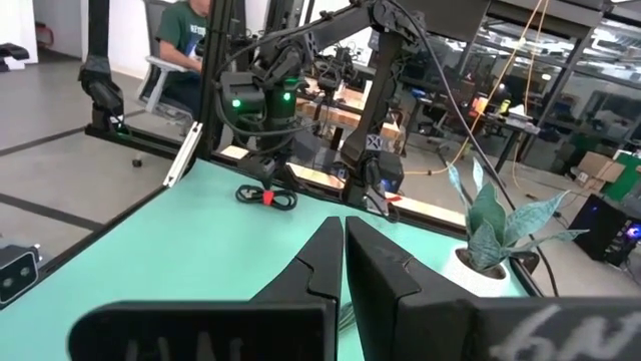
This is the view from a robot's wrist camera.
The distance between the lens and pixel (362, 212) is 70 cm.
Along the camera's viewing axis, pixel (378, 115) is 66 cm out.
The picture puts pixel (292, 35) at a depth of 50 cm.
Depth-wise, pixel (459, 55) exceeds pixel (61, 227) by 214 cm.
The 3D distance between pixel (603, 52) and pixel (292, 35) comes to 486 cm.
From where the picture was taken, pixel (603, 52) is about 377 cm away.
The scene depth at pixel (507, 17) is 357 cm.
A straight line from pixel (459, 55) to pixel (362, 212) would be 374 cm long.
